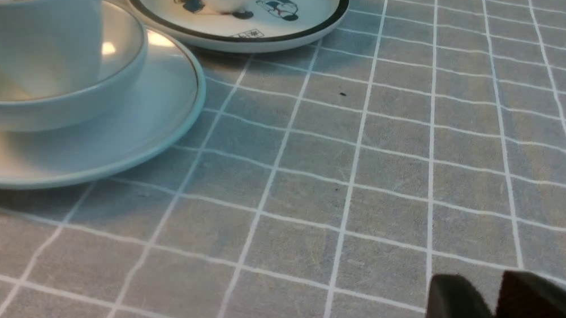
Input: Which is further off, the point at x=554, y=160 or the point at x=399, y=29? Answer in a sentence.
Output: It would be the point at x=399, y=29.
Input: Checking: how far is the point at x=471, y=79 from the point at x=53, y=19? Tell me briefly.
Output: roughly 0.306 metres
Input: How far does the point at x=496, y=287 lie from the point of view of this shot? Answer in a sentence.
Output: It's about 0.265 metres away.
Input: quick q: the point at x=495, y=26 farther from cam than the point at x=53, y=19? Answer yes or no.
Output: yes
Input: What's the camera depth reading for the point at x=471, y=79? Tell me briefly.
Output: 0.415 metres.
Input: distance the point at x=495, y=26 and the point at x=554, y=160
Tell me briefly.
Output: Around 0.190 metres, point to point.
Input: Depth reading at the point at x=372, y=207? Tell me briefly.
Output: Approximately 0.301 metres.
